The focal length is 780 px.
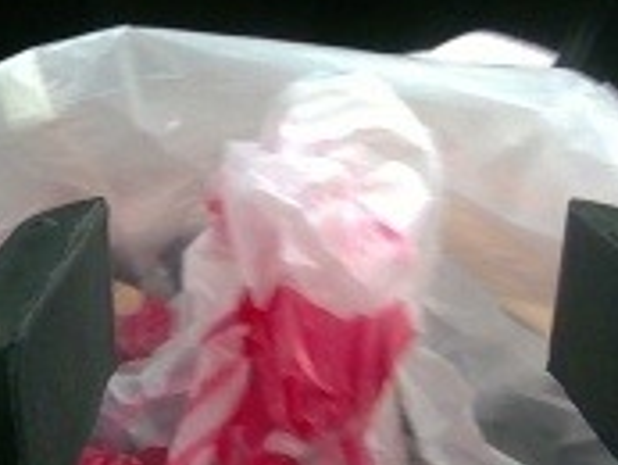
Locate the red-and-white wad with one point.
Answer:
(316, 320)

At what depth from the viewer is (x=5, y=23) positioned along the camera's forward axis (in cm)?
127.7

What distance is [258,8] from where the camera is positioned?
1.403m

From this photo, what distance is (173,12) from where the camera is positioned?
4.459 ft

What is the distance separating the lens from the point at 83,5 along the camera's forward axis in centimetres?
129.7

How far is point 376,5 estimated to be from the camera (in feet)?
4.786

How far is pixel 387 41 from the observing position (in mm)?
1522

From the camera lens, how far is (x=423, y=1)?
148.1cm
